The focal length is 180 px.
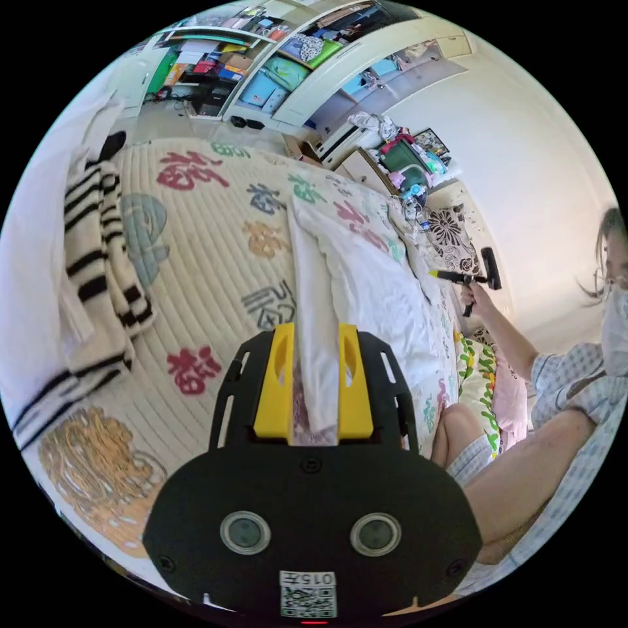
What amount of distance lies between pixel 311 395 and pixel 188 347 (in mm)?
159

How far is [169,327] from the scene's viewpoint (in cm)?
15.3

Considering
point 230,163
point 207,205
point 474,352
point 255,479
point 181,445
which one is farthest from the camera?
point 474,352

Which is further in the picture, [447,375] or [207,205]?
[447,375]

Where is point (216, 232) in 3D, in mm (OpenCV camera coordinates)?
(-133, -117, 210)

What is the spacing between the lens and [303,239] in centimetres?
31.5

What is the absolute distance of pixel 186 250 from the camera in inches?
7.11

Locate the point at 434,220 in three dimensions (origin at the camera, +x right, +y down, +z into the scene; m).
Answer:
(1.007, -0.838, 1.237)

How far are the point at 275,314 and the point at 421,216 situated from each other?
5.276 feet

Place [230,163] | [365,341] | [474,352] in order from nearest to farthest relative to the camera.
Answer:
1. [365,341]
2. [230,163]
3. [474,352]

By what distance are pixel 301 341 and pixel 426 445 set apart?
1.792ft

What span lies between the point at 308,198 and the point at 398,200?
1.245 metres

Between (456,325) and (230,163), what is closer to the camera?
(230,163)

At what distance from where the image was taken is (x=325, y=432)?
230 mm

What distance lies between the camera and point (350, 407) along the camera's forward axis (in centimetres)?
6.9

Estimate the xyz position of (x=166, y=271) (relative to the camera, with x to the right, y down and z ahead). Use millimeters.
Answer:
(-168, -53, 162)

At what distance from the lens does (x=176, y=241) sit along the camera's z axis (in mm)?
174

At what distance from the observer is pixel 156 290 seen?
15.1cm

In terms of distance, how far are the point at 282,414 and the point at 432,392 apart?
66.5 cm

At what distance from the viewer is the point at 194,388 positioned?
0.156 m

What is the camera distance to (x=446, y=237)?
4.041 ft

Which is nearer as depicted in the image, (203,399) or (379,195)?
(203,399)

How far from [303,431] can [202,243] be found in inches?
10.76
